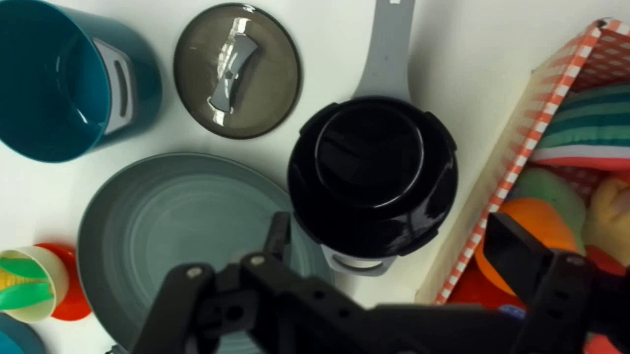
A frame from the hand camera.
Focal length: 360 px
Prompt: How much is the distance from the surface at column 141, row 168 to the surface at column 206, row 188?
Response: 2.3 inches

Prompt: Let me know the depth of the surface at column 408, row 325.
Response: 3.5 inches

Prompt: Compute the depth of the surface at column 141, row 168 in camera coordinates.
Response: 12.6 inches

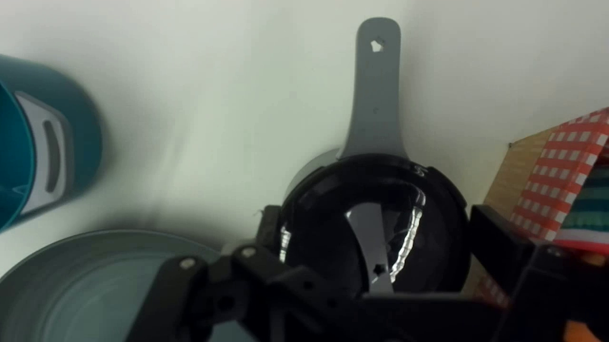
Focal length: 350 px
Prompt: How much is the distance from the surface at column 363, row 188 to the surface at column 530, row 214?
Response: 4.0 inches

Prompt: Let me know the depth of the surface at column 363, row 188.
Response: 7.2 inches

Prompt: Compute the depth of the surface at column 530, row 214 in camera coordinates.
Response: 7.9 inches

